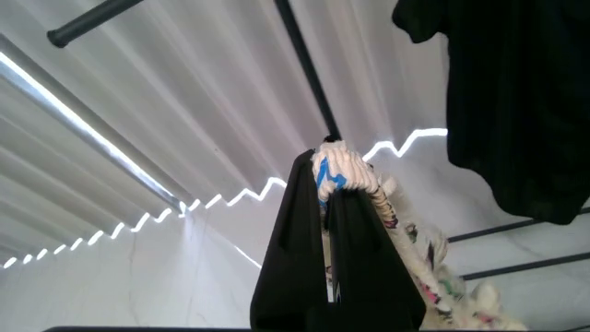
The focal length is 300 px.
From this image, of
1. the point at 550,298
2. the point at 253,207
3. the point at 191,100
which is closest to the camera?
the point at 550,298

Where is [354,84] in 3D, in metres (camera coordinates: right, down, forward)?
(0.256, -0.348, 1.244)

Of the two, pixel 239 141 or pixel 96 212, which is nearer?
pixel 239 141

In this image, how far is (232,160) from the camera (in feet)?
4.959

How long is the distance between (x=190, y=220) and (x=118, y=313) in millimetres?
573

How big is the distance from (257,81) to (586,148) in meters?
0.988

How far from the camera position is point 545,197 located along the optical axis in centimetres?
66.7

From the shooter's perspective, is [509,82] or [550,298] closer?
[509,82]

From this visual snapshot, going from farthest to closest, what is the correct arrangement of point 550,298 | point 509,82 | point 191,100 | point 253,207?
1. point 253,207
2. point 191,100
3. point 550,298
4. point 509,82

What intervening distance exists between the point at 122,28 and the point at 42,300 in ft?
5.871

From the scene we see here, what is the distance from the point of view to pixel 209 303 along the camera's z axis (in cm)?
135.9

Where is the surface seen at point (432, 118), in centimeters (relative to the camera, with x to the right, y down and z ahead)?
(64.2, -22.8, 137.0)

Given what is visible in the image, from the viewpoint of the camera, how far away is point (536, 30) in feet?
1.546

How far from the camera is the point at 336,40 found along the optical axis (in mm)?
1094

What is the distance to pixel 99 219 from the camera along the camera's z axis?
5.990ft

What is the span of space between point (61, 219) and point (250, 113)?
1.422 metres

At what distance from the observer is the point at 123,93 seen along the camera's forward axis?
119.7 centimetres

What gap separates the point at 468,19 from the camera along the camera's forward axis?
0.532m

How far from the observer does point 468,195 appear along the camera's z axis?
1196mm

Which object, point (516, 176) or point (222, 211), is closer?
point (516, 176)

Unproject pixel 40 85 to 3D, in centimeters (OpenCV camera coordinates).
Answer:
(-95.6, -31.4, 112.1)

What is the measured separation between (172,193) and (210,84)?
76.4cm

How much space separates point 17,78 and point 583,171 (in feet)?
5.553
